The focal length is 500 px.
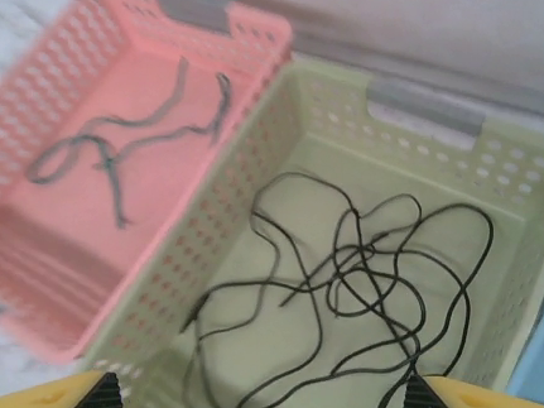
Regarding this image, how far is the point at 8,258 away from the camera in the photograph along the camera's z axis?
0.425 metres

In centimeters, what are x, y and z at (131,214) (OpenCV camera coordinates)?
(-12.0, 0.9, 42.5)

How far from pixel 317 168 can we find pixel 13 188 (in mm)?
278

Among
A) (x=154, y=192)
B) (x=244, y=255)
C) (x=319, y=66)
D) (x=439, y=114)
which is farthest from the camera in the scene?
(x=154, y=192)

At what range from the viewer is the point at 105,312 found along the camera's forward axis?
302 mm

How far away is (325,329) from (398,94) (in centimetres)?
17.2

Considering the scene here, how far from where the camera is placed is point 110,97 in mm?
487

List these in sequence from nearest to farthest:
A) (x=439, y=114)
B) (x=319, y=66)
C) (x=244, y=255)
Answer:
(x=439, y=114) < (x=319, y=66) < (x=244, y=255)

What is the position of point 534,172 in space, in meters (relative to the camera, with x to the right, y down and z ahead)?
(0.170, -0.020, 0.325)

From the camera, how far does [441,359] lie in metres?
0.334

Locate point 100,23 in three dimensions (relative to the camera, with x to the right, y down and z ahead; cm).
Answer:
(-16.3, -17.2, 46.9)

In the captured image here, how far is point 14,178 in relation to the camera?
1.473ft

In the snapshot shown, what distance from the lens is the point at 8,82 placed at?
16.19 inches

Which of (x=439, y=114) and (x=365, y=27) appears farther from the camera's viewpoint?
(x=365, y=27)

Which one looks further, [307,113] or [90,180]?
[90,180]

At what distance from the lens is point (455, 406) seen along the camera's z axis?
75 millimetres

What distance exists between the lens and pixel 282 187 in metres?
0.412

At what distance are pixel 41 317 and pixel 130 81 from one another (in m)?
0.245

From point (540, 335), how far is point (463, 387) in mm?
210

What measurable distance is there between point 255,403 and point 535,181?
0.240 metres

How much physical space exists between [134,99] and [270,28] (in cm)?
16.5

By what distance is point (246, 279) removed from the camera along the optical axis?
383mm
